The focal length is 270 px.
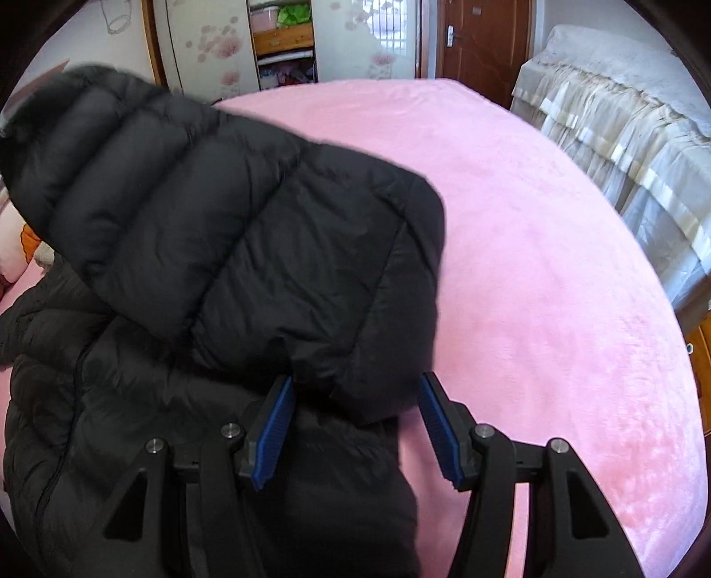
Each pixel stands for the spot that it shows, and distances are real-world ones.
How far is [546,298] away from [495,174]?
0.206 m

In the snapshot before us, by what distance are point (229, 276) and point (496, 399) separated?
0.561 feet

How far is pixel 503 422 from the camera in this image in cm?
14.5

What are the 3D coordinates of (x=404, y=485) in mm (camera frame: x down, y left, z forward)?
(97, -26, 122)

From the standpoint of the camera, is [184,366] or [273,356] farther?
[184,366]

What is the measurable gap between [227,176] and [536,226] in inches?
11.42

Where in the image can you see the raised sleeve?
(116,151)

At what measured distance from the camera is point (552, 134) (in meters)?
0.796

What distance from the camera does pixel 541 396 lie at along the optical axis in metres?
0.149

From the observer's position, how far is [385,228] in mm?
131

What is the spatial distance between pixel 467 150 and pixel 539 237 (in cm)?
20.4

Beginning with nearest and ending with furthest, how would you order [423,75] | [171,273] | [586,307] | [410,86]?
[171,273] < [586,307] < [410,86] < [423,75]

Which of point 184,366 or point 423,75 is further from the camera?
point 423,75

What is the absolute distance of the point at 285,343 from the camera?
10.7 centimetres

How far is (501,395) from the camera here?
15.4 centimetres

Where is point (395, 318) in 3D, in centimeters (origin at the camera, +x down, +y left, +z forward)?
(0.6, -1.7, 12.2)

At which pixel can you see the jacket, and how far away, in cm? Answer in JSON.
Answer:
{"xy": [276, 276], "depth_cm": 11.5}

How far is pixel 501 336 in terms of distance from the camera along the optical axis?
0.579 feet

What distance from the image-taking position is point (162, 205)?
109mm
